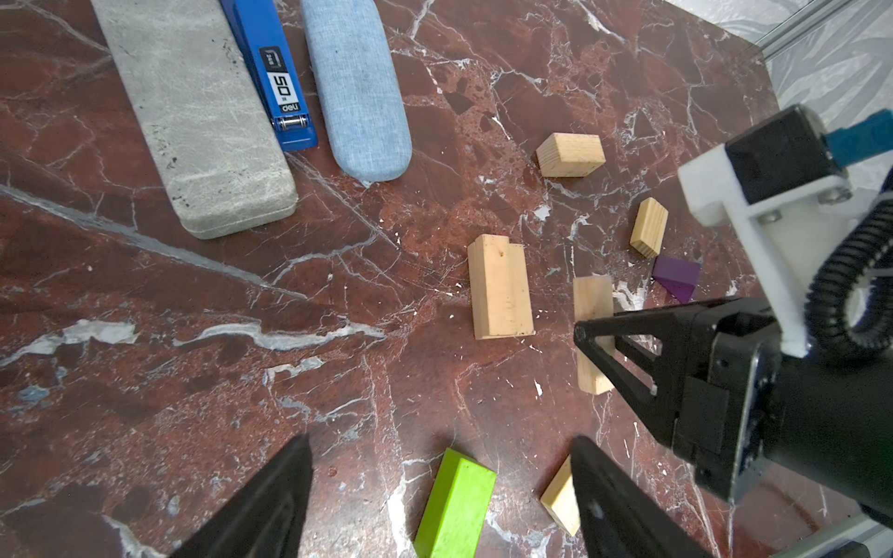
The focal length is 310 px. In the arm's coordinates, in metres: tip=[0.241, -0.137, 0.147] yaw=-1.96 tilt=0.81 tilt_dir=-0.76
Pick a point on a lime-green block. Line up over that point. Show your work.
Lime-green block: at (448, 537)
Spot straight below the gripper: (369, 410)
Offset right in the image: about 0.048 m
Offset up in the image: about -0.070 m
Image right, in the arm's axes = (cos(yaw), sin(yaw)) = (cos(-1.96), sin(-1.96)) = (-0.379, -0.925)
Image up, in the arm's axes = (-sin(yaw), cos(yaw)) = (0.925, -0.379)
Move = offset right * image right + offset up * image up = 0.048 * (-0.379, -0.925) + (-0.070) * (0.925, -0.379) = (-0.083, -0.018) m
Goal = tip + move = (0.241, -0.137) + (-0.083, -0.018) = (0.158, -0.155) m
Distance to move = sqrt((-0.083)^2 + (-0.018)^2) = 0.085 m
Lined up before the move (within 0.02 m)? 0.085 >= 0.02, so no
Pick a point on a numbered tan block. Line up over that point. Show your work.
Numbered tan block: at (569, 154)
Spot straight below the gripper: (369, 410)
Offset right in the image: about 0.173 m
Offset up in the image: about 0.214 m
Image right, in the arm's axes = (cos(yaw), sin(yaw)) = (cos(-1.96), sin(-1.96)) = (-0.379, -0.925)
Image up, in the arm's axes = (-sin(yaw), cos(yaw)) = (0.925, -0.379)
Move = offset right * image right + offset up * image up = 0.173 * (-0.379, -0.925) + 0.214 * (0.925, -0.379) = (0.132, -0.241) m
Goal = tip + move = (0.241, -0.137) + (0.132, -0.241) = (0.373, -0.378) m
Distance to move = sqrt(0.132^2 + (-0.241)^2) = 0.275 m
Lined up before the move (within 0.02 m)? 0.275 >= 0.02, so no
